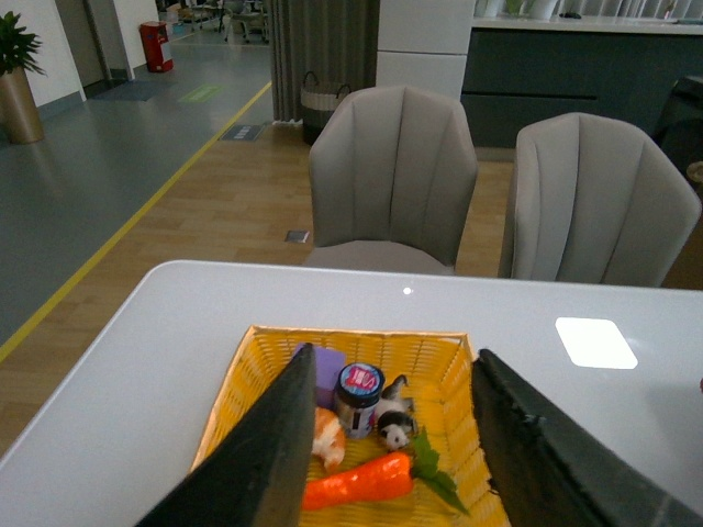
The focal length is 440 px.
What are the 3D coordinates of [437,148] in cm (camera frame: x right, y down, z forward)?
(21.4, -29.8, 107.9)

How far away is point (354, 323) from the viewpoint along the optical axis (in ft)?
2.20

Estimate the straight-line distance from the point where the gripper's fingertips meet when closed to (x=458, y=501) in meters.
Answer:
0.37

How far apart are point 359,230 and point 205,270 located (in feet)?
1.84

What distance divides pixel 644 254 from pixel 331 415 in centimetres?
96.4

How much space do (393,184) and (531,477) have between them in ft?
3.71

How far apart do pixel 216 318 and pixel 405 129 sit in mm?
688

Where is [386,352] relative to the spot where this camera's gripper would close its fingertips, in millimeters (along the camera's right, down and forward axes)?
(35, 83, 448)

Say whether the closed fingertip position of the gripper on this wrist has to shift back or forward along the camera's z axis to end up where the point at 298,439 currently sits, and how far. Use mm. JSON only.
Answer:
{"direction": "back", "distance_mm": 19}

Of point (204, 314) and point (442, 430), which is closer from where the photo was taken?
point (442, 430)

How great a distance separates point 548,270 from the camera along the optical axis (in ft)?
3.61

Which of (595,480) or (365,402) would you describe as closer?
(595,480)

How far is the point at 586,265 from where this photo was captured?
1.12m

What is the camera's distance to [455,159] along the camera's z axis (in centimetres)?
105.6

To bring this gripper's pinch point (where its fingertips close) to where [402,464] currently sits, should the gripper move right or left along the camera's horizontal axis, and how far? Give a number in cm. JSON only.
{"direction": "right", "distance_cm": 4.1}

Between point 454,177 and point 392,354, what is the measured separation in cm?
65.0

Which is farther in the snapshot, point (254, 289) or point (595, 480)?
point (254, 289)

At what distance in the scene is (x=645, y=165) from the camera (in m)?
1.01

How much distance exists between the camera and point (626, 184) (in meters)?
1.03

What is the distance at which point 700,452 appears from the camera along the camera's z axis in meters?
0.50

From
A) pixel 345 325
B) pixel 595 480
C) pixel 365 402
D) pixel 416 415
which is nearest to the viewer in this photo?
pixel 595 480

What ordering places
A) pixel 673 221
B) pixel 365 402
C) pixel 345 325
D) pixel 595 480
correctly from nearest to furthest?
pixel 595 480 → pixel 365 402 → pixel 345 325 → pixel 673 221

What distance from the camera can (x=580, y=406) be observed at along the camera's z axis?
549 mm

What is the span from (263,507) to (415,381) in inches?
20.07

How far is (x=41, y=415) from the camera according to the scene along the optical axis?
52.3 centimetres

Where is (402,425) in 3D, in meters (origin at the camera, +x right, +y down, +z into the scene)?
(0.055, 0.165, 0.463)

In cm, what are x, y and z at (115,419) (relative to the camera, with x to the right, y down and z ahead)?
(-28.1, 18.0, 52.0)
